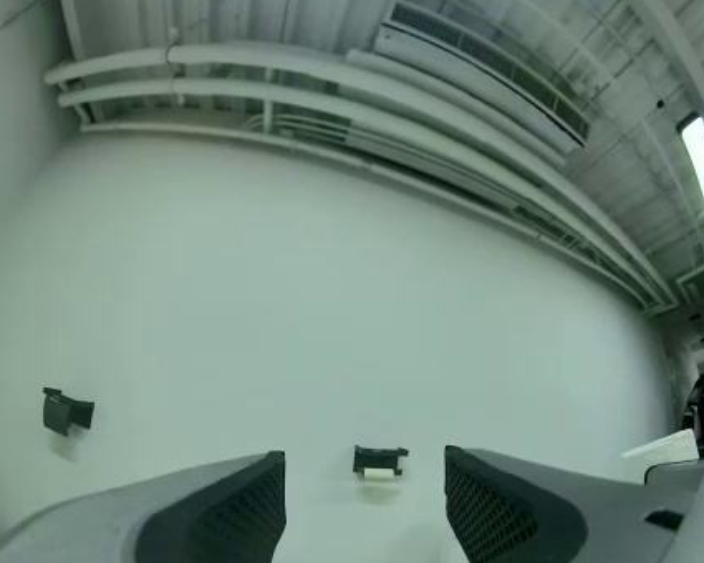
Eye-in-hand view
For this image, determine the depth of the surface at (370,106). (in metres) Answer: Roughly 1.151m.
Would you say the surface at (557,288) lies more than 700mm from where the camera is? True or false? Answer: true
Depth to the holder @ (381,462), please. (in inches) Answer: 28.9in from the camera.
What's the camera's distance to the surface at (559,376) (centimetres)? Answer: About 123.3cm from the camera.
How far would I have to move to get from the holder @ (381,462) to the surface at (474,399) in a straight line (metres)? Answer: approx 0.553m
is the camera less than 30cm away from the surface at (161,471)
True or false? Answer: false
